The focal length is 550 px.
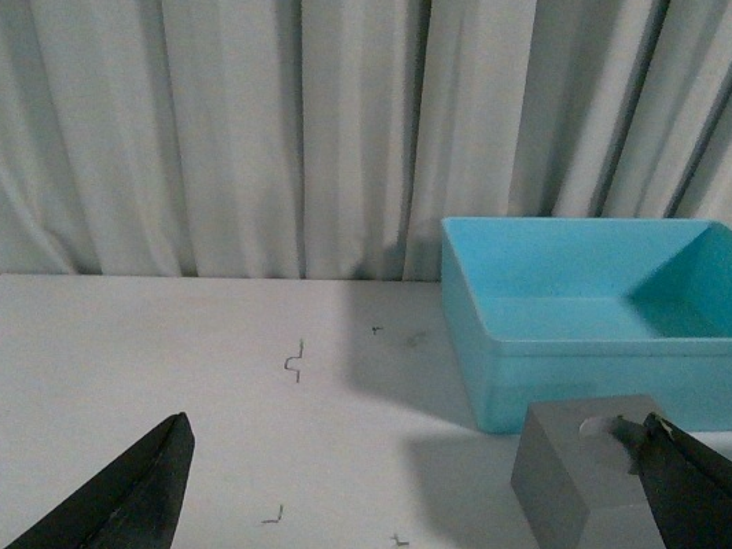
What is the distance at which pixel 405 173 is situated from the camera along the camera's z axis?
2.001ft

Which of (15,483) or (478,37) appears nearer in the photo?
(15,483)

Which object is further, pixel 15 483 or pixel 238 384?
pixel 238 384

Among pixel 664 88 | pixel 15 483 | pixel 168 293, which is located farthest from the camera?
pixel 168 293

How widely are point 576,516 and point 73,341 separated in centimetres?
49.1

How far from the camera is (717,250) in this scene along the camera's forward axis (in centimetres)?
60.8

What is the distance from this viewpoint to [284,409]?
1.558 feet

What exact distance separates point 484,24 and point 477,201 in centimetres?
18.2

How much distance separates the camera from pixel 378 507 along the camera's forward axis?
0.39 meters

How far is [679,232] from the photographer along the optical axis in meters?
0.62

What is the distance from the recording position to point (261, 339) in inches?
22.21

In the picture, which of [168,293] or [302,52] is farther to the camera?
[168,293]

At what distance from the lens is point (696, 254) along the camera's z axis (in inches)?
24.98

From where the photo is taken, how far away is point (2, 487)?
1.279ft

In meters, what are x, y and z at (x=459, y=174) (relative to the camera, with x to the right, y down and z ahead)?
(0.100, -0.106, 0.599)

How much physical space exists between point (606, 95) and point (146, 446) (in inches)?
23.66

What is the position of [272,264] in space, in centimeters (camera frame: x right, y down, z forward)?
(-11.4, -1.2, 66.8)

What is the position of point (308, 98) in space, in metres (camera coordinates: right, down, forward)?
(-0.057, -0.174, 0.550)

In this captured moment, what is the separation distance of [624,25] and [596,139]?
111mm

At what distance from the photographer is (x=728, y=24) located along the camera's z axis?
533 mm

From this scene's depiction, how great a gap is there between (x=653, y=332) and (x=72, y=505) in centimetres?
63.2

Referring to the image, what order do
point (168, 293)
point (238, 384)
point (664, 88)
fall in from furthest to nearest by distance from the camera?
point (168, 293) → point (664, 88) → point (238, 384)

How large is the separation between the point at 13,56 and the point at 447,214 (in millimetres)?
469
